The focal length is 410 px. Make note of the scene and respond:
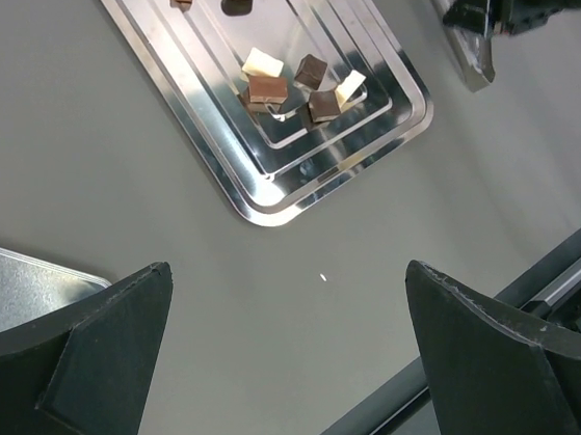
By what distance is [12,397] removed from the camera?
2.56 inches

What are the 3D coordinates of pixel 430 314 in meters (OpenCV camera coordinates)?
(0.043, 0.029, 0.124)

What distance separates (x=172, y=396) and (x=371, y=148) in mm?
297

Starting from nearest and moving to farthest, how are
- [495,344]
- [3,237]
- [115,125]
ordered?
[495,344] < [3,237] < [115,125]

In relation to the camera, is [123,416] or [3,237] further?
[3,237]

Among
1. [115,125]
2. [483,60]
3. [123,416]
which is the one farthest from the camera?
[483,60]

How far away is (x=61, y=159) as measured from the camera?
1.081ft

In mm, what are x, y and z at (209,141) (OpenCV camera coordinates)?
(-74, -69, 371)

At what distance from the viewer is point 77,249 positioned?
0.32m

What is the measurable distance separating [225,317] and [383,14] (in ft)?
1.23

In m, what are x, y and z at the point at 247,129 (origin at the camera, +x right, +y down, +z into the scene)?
(-0.041, -0.084, 0.386)

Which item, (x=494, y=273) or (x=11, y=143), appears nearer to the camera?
(x=11, y=143)

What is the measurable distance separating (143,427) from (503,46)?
0.58 meters

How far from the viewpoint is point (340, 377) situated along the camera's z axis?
1.228 feet

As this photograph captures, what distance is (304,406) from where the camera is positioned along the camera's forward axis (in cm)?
35.9

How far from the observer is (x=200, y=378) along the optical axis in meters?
0.34

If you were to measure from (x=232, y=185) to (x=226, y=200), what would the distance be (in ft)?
0.05

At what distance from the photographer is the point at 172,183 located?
13.99 inches

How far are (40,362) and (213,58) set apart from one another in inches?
14.31

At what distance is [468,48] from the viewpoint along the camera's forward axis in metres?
0.49

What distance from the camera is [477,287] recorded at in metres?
0.44

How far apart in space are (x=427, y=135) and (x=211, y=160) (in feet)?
0.80

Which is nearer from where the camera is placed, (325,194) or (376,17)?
(325,194)
